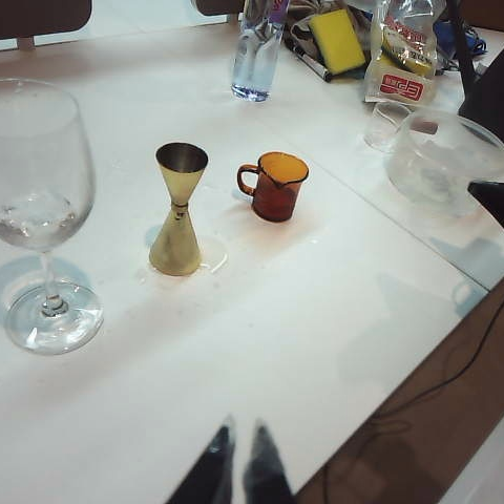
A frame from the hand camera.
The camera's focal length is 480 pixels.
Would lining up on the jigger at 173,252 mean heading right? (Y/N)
N.
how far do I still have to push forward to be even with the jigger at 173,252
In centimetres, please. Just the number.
33.5
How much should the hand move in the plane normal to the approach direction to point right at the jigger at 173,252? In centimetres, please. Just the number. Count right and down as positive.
[-10.5, 14.1]
